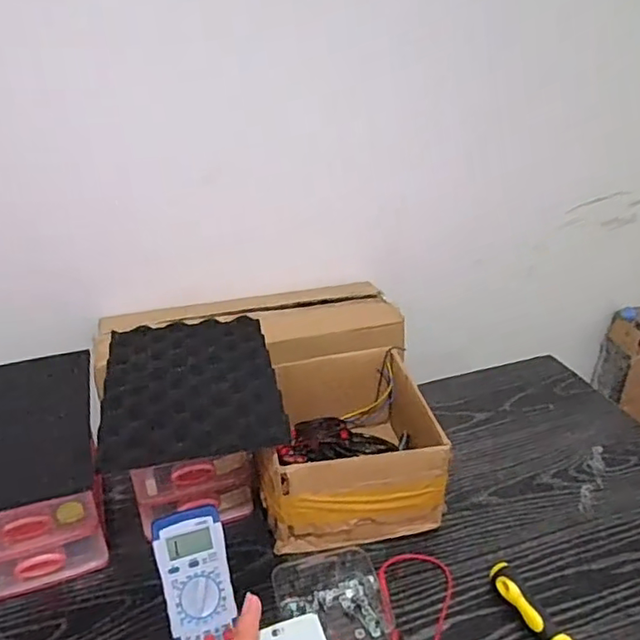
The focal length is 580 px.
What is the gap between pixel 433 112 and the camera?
1363mm

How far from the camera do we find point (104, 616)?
1.945 feet

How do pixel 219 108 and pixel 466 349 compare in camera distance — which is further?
pixel 466 349

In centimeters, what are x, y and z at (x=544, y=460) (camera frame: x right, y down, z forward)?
(30.9, 19.4, 79.4)

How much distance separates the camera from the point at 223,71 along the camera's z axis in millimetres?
1367

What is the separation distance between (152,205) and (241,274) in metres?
0.296

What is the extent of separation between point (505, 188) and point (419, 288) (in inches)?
12.83

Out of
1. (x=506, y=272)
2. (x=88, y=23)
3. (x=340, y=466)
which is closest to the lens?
(x=340, y=466)

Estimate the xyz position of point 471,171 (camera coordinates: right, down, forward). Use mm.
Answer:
(373, -366, 1418)

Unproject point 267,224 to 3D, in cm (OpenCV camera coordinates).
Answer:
(-13.7, -25.0, 150.1)

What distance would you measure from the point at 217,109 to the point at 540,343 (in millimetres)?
1034

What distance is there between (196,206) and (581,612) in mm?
1235

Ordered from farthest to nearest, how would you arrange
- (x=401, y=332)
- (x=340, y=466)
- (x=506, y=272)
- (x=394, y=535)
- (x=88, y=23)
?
(x=506, y=272) → (x=88, y=23) → (x=401, y=332) → (x=394, y=535) → (x=340, y=466)

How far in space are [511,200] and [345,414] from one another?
0.873 meters

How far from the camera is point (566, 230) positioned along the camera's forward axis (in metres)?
1.460

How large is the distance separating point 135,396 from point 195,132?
1.008 metres

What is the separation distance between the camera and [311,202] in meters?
1.490

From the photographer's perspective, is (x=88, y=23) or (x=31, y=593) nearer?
(x=31, y=593)

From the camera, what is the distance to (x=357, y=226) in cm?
152.2

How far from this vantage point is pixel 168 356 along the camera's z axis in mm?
710

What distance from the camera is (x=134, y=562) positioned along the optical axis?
64.2 cm

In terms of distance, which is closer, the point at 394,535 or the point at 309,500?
the point at 309,500

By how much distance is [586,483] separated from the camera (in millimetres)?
759
